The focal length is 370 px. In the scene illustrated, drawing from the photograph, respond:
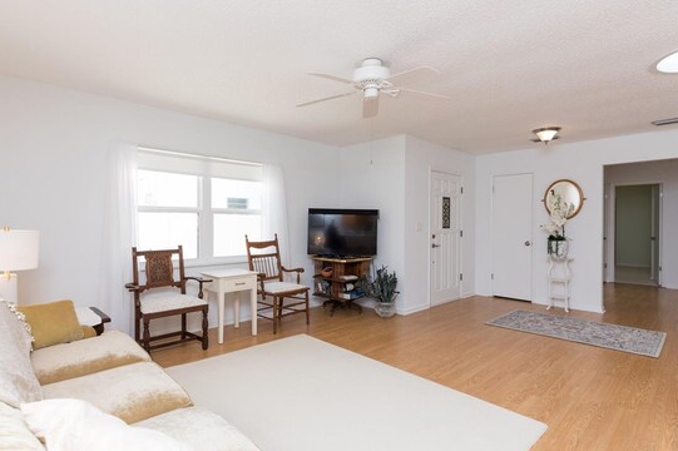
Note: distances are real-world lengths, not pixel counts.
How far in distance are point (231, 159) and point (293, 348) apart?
2347 millimetres

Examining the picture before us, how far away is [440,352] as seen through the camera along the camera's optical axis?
11.5 ft

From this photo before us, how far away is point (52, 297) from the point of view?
325 cm

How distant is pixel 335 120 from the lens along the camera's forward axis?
4227 millimetres

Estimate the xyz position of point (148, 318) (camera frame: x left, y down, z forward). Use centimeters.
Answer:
(171, 84, 328)

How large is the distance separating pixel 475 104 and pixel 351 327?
2.78 m

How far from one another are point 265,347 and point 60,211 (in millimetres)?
2257

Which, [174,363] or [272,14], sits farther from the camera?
[174,363]

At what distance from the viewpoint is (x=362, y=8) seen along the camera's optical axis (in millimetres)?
2003

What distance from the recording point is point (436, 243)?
5.51 metres

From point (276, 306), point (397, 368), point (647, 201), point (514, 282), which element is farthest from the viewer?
point (647, 201)

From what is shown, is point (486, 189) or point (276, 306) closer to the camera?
point (276, 306)

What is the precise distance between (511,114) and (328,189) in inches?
105

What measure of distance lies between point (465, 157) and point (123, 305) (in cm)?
525

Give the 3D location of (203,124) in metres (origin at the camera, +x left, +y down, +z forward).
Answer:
(1.55, -1.15, 4.19)

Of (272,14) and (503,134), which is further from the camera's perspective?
(503,134)

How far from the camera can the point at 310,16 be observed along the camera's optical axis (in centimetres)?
209

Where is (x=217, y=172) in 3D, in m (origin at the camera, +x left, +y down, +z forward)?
(1.46, -0.64, 4.41)

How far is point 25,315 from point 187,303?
128 cm

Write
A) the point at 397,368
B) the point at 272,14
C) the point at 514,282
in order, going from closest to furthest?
the point at 272,14, the point at 397,368, the point at 514,282

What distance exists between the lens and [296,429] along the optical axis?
7.26ft

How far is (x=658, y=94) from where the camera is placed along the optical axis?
10.9 ft

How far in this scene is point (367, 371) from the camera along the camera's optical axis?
3066 millimetres
